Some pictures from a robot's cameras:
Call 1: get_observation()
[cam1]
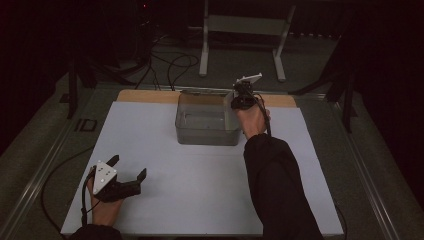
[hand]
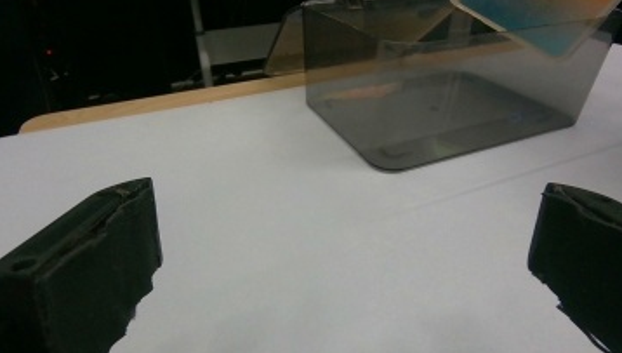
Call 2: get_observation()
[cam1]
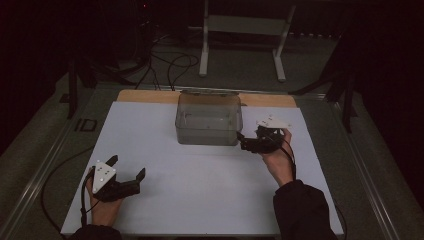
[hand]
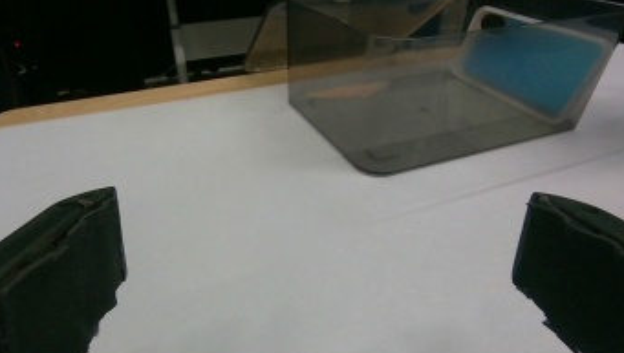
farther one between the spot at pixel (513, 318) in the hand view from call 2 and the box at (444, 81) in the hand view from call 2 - The box at (444, 81) in the hand view from call 2.
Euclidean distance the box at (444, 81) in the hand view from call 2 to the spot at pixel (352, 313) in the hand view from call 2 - 16.5 cm.
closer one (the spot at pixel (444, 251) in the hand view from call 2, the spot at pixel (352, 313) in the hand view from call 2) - The spot at pixel (352, 313) in the hand view from call 2.
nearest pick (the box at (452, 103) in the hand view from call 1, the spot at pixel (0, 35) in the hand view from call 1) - The box at (452, 103) in the hand view from call 1.
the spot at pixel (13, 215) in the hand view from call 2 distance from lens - 24.9 cm.
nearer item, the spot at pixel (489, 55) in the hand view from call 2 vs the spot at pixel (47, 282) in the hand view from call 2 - The spot at pixel (47, 282) in the hand view from call 2.
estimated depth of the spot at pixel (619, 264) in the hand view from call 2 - 7.3 cm.
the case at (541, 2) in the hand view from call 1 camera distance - 31.5 cm.
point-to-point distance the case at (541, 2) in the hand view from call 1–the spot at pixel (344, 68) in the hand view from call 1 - 17.6 cm.
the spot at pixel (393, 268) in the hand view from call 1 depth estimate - 21.6 cm.
